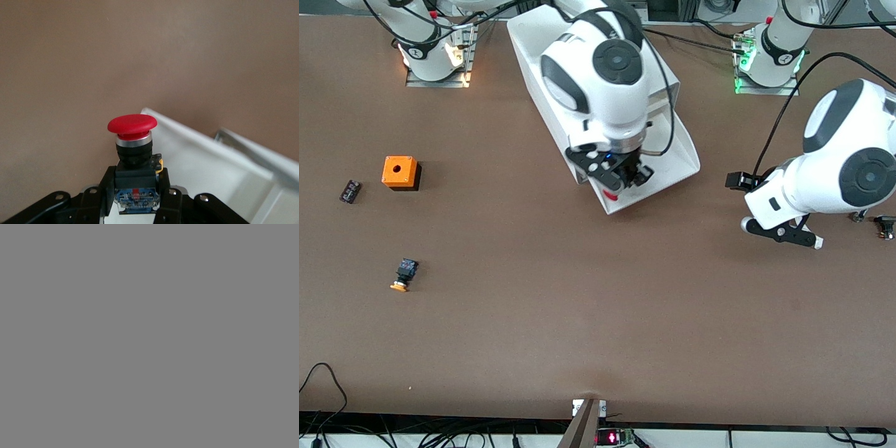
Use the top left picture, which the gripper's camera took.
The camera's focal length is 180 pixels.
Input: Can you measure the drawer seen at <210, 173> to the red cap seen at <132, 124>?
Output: Approximately 19.8 cm
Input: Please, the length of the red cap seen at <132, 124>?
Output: Approximately 3.8 cm
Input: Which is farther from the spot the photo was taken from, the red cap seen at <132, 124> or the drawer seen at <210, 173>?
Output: The drawer
